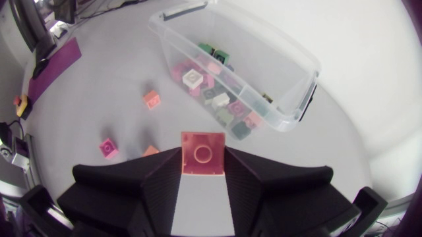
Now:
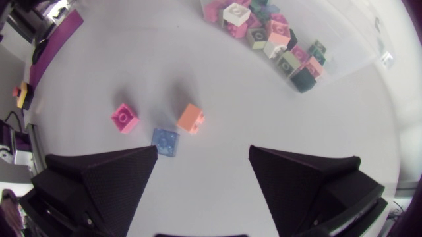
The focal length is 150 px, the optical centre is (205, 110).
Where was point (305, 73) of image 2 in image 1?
[241, 125]
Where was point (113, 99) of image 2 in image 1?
[100, 132]
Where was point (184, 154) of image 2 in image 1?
hidden
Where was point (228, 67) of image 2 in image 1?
[183, 119]
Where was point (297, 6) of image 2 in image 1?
[250, 65]
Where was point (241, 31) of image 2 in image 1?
[195, 92]
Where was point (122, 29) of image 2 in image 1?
[111, 75]
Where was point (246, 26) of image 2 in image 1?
[199, 88]
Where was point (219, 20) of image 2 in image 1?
[182, 81]
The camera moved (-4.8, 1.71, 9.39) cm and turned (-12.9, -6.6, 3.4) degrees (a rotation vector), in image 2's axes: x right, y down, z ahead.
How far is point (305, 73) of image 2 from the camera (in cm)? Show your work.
Match in image 1: (241, 125)
Lens distortion: too large to triangulate
Estimated depth ≈ 18.4 cm
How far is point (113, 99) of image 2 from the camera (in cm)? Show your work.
Match in image 1: (100, 132)
Lens distortion: too large to triangulate
Estimated depth ≈ 22.2 cm
